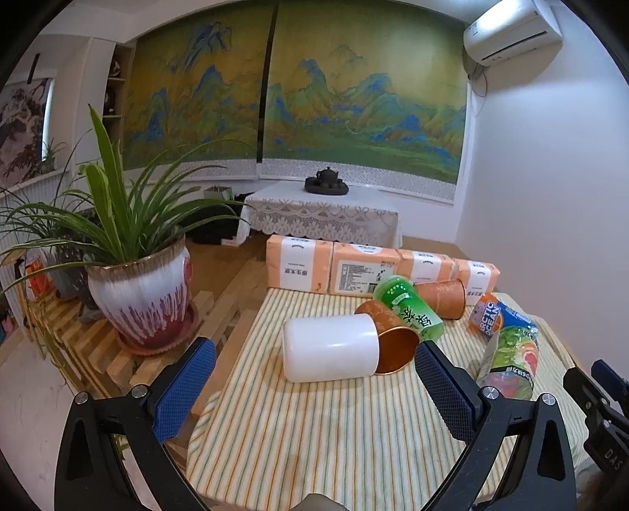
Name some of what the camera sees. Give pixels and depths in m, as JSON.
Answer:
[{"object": "gold-lined orange cup", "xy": [393, 342], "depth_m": 0.290}, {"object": "green cup", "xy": [409, 311], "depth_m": 0.311}, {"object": "white cup", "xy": [330, 348], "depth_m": 0.232}, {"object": "blue-orange cup", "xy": [495, 315], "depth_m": 0.311}, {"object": "striped tablecloth", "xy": [315, 432], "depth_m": 0.201}, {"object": "potted plant", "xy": [142, 291], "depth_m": 0.221}]

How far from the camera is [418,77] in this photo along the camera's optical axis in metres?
1.232

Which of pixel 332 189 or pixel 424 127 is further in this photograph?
pixel 424 127

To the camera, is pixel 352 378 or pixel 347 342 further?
pixel 352 378

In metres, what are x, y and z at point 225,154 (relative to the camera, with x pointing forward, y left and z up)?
(1.611, 0.689, 0.858)

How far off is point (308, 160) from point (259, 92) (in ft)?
2.147

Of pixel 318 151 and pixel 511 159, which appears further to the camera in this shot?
pixel 318 151

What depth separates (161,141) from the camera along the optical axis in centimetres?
156.9

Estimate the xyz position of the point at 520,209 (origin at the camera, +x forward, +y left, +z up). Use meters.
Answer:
(0.959, -1.138, 0.320)

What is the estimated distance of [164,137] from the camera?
5.100 feet

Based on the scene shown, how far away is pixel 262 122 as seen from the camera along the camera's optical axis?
1492 millimetres

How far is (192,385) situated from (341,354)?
6.83 inches

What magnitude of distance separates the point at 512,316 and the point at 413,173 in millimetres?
1555

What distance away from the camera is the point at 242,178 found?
66.55 inches

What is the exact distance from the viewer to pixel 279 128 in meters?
1.522

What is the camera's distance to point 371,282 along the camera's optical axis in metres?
0.411

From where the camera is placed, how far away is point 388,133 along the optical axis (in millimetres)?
1473

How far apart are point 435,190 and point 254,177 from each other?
4.503ft
